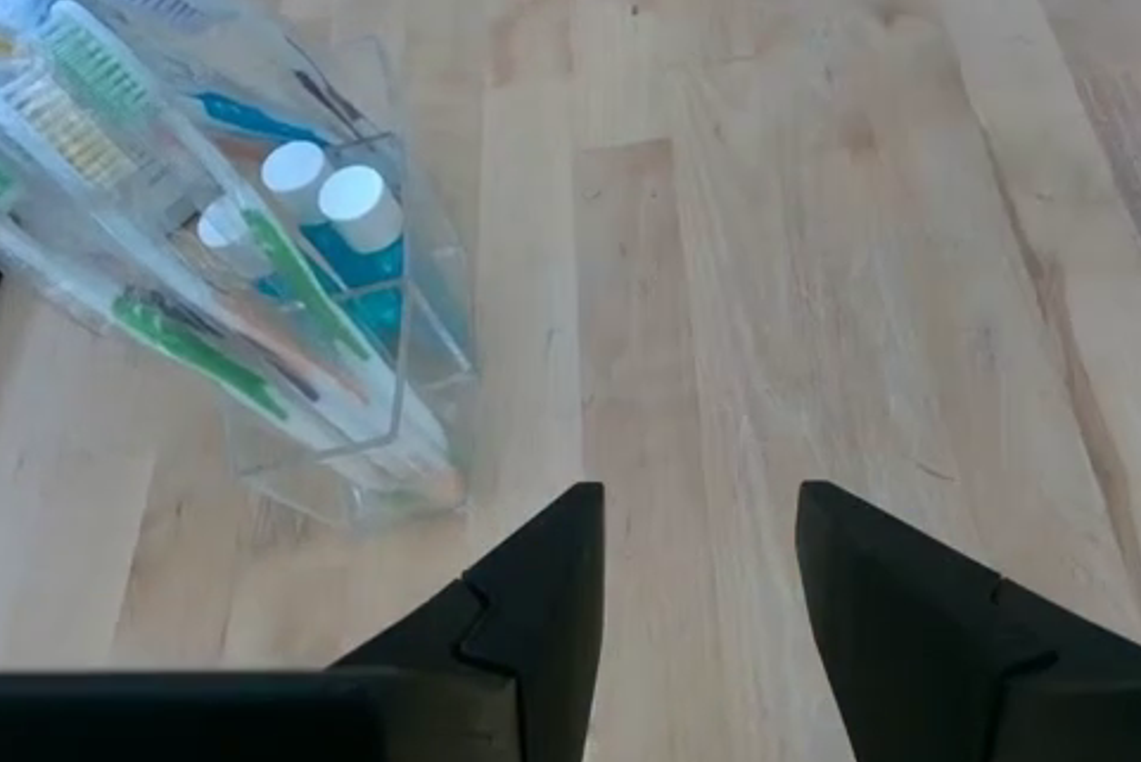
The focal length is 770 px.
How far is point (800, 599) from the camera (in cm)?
26.9
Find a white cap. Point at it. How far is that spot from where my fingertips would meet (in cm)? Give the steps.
Where the fingertips would meet: at (696, 507), depth ≈ 11.0 cm
White cap: at (359, 202), depth ≈ 25.4 cm
Ahead = object depth - fingertip depth = 25.4 - 11.0 = 14.4 cm
Right of the fingertips ≈ -9.8 cm
Down from the fingertips ≈ -7.5 cm
Distance = sqrt(ahead^2 + right^2 + down^2) = sqrt(14.4^2 + (-9.8)^2 + (-7.5)^2) = 19.0 cm
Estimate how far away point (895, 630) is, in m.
0.075
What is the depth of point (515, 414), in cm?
31.5
